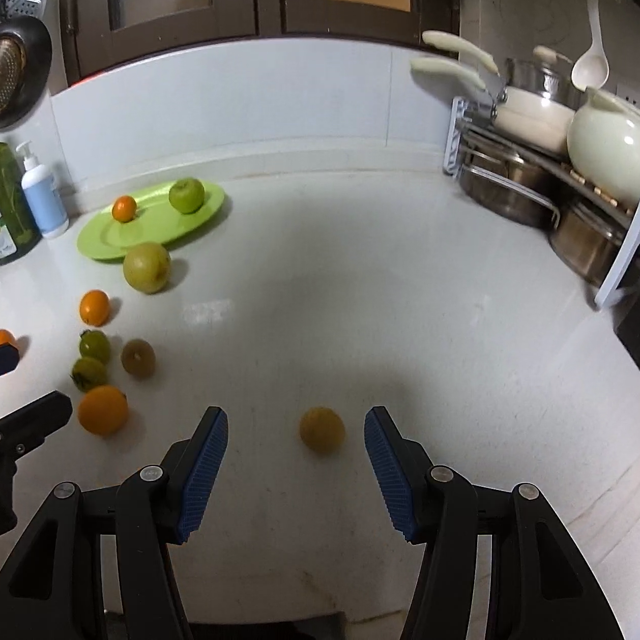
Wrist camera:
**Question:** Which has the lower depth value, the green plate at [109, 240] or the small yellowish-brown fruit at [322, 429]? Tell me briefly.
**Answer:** That would be the small yellowish-brown fruit.

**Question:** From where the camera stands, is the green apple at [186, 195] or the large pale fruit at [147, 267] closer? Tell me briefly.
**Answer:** The closer one is the large pale fruit.

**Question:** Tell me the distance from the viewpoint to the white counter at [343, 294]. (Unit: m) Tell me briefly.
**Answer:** I'd estimate 0.278 m.

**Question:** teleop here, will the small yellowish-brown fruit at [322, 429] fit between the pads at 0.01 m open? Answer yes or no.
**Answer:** No

